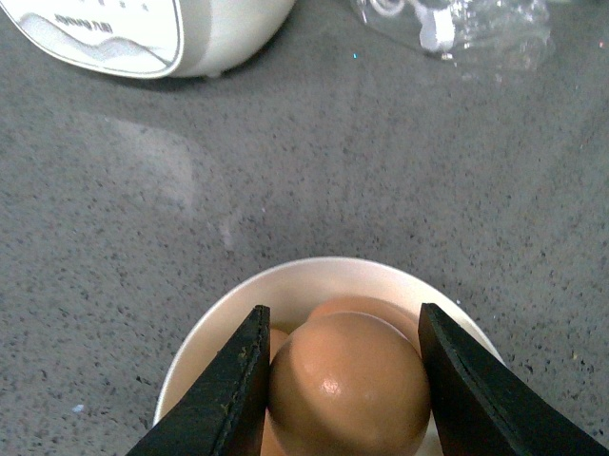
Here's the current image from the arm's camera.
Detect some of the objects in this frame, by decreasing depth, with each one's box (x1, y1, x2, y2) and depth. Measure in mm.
clear plastic bottle: [351, 0, 554, 69], 309 mm
white bowl: [172, 0, 295, 77], 261 mm
white appliance: [0, 0, 295, 79], 249 mm
white bowl: [154, 257, 502, 456], 150 mm

